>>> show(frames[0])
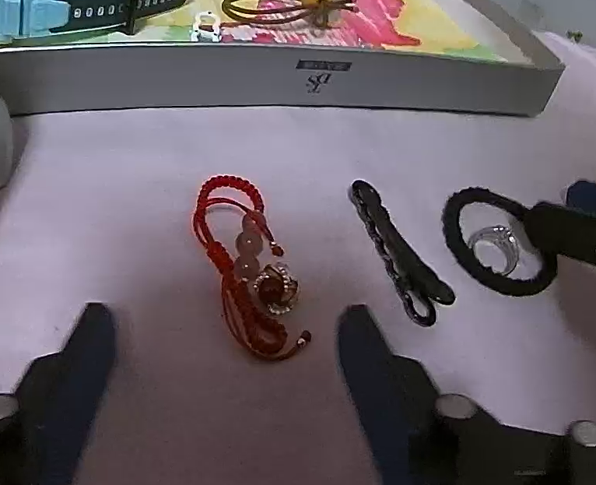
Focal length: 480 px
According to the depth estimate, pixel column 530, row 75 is 9 inches from the camera.
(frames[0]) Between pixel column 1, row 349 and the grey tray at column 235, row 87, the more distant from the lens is the grey tray at column 235, row 87.
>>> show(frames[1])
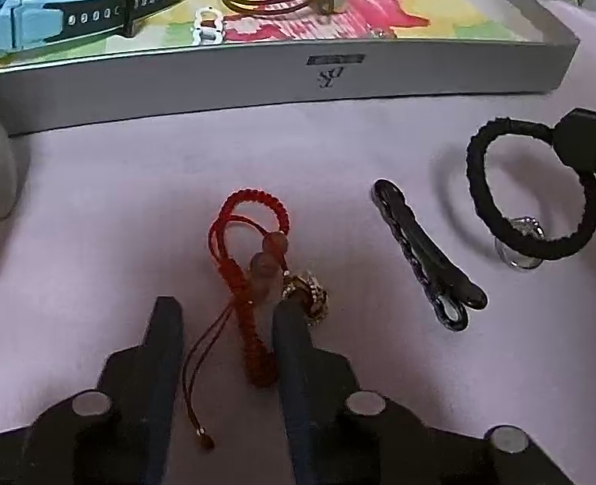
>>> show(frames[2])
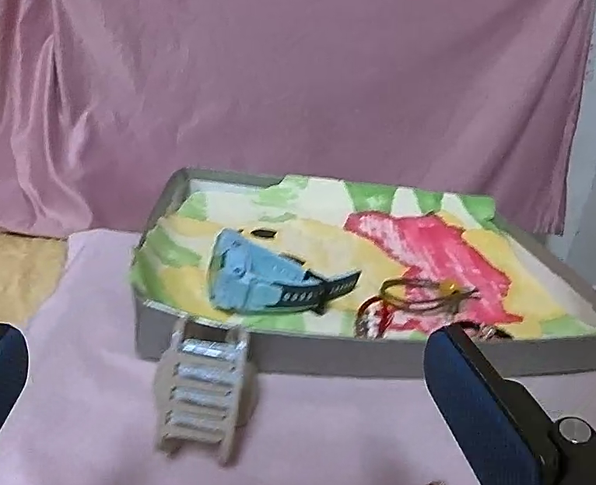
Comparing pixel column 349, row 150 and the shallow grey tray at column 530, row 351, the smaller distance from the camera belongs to the shallow grey tray at column 530, row 351.
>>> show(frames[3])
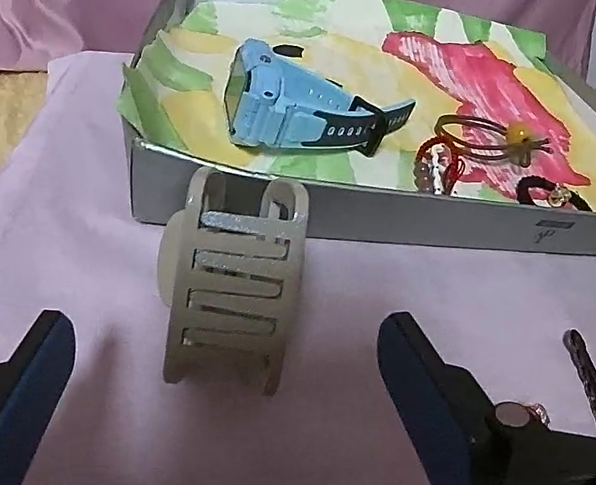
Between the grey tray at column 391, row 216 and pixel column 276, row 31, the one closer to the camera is the grey tray at column 391, row 216.
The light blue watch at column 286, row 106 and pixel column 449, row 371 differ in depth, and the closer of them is pixel column 449, row 371.
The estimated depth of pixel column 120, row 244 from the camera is 7 inches.
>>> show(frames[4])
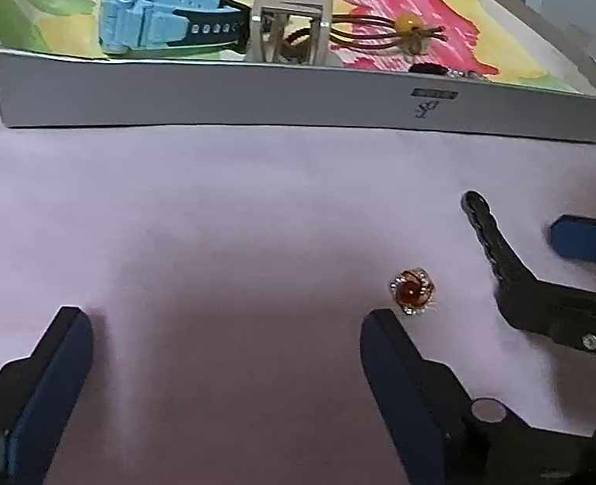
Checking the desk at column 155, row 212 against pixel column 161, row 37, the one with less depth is the desk at column 155, row 212.
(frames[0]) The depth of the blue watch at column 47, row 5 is 7 inches.
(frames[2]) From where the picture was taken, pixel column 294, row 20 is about 38 inches away.
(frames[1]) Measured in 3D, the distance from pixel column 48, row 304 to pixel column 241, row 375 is 2 inches.
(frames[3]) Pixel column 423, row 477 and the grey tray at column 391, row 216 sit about 4 inches from each other.
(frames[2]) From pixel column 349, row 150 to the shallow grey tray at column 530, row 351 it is 34 inches.
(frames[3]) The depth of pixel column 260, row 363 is 5 inches.
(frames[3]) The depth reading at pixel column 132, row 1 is 30 inches.
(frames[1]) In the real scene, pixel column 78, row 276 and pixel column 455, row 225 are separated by 5 inches, point to point.
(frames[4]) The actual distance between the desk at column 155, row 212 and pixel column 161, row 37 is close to 4 inches.
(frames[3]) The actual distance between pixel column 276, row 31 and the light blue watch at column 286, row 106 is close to 6 inches.
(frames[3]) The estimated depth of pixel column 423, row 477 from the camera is 5 inches.
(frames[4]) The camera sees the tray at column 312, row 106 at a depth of 7 inches.
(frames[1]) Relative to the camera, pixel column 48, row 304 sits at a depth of 5 inches.
